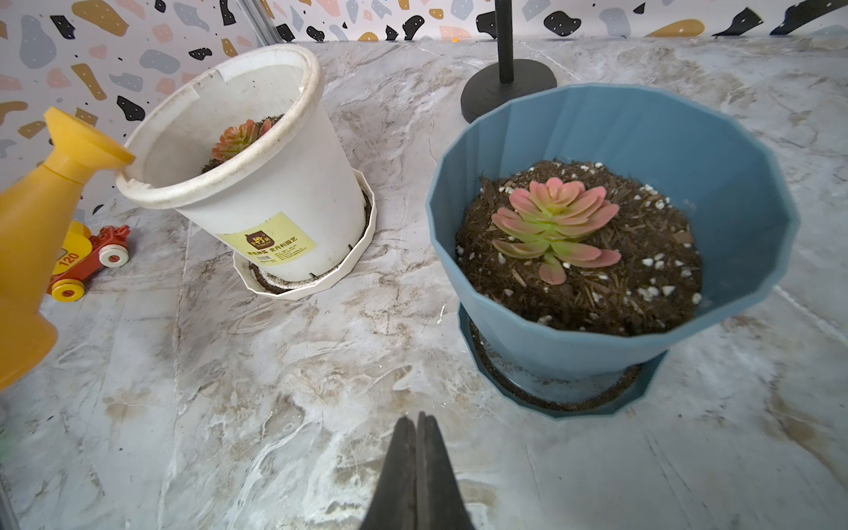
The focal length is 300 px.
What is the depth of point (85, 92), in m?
0.489
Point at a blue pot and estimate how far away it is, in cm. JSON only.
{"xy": [664, 140], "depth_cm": 15.3}
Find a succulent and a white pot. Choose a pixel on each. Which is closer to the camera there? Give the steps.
Succulent: at (561, 212), depth: about 15.2 cm
White pot: at (281, 201), depth: about 20.7 cm
Compare the depths: 15.2 < 20.7
Closer to the camera: succulent
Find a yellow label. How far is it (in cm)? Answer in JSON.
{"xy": [272, 244], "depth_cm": 22.7}
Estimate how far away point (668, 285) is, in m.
0.140
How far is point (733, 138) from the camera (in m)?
0.124
